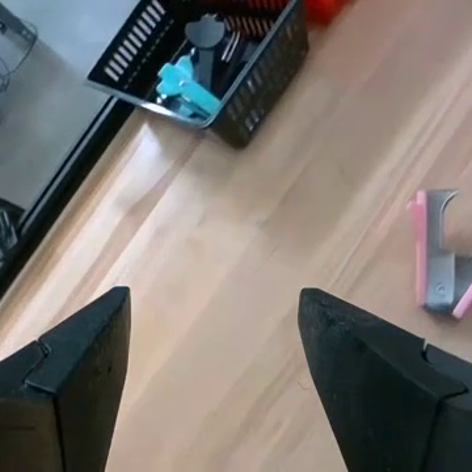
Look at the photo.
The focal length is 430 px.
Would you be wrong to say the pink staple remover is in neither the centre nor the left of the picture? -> No
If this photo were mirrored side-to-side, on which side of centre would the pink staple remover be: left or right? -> Left
